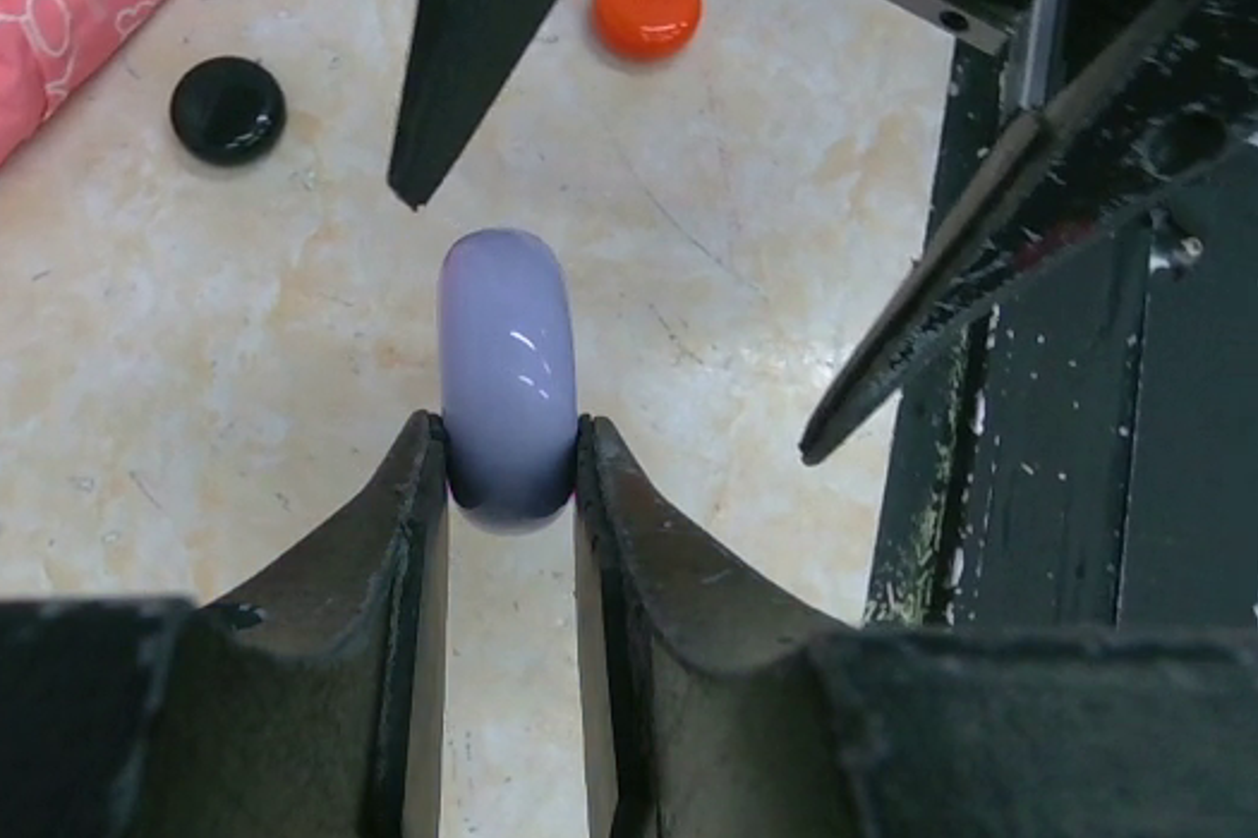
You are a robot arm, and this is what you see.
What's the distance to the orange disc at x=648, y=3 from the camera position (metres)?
0.409
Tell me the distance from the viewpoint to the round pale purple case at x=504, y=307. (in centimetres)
13.5
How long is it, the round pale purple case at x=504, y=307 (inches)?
1.8
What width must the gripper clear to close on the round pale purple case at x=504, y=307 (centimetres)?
1.9
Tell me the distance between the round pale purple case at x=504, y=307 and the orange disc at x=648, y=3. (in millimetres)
313
